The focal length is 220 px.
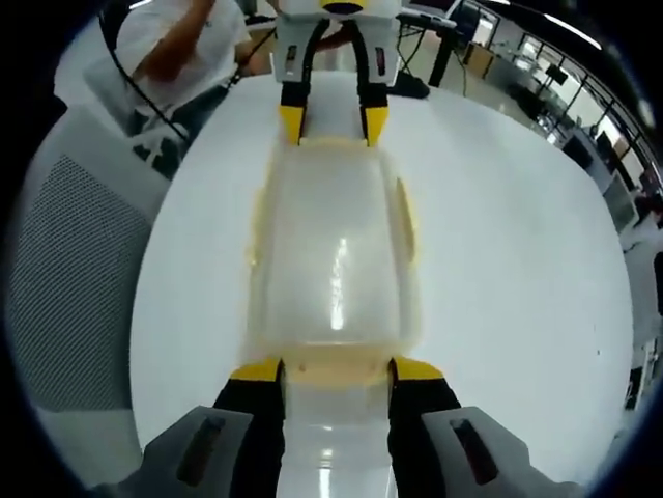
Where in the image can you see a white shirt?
(217, 50)

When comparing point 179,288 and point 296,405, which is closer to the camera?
point 296,405

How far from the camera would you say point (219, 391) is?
11.5cm

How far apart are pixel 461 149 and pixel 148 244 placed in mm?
362

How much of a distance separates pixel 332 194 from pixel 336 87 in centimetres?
21.6

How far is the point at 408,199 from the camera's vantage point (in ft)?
0.554

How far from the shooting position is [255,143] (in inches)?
7.86

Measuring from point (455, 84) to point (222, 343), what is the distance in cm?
276.5

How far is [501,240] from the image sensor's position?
17.2cm

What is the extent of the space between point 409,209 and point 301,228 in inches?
3.38

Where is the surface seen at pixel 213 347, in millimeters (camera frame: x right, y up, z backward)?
(-85, -64, -127)

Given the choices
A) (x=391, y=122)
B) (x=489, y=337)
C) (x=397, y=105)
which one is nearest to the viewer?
(x=489, y=337)

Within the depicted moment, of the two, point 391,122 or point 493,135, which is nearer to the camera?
point 391,122

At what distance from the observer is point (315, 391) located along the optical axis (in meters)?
0.116

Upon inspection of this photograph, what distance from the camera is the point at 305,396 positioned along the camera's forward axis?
0.117 meters

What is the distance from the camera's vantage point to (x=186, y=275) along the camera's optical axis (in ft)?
0.473

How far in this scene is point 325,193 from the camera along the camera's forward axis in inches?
6.91

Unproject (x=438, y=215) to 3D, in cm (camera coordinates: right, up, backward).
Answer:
(9.1, 3.5, -17.6)
